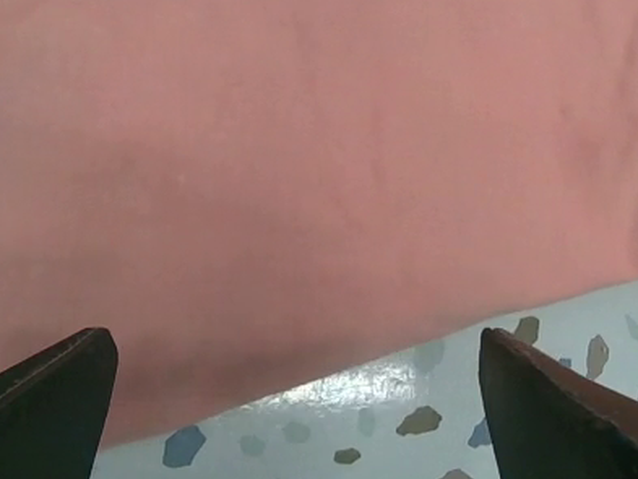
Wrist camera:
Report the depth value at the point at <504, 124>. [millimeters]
roughly 249 millimeters

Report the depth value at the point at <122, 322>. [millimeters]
roughly 205 millimeters

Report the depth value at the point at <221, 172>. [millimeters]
roughly 213 millimeters

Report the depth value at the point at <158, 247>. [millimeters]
roughly 207 millimeters

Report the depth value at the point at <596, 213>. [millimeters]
roughly 266 millimeters

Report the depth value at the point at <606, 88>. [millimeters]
roughly 265 millimeters

